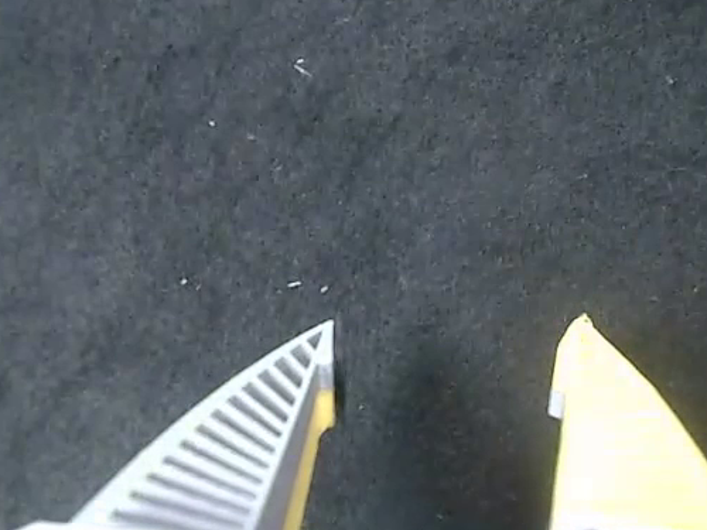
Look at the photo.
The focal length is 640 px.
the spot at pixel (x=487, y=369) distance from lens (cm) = 15.6
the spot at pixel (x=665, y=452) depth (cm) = 9.2
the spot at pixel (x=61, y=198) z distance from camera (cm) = 16.2
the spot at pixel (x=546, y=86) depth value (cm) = 16.4
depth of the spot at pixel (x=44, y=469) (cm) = 15.5
